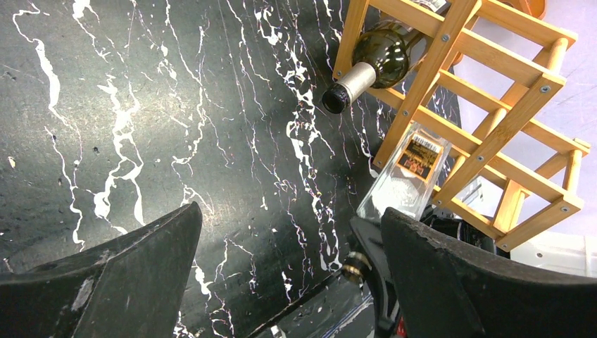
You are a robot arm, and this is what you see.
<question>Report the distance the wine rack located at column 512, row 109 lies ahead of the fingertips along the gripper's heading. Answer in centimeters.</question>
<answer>16 cm</answer>
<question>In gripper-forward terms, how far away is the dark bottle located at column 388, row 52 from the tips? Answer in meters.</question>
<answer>0.24 m</answer>
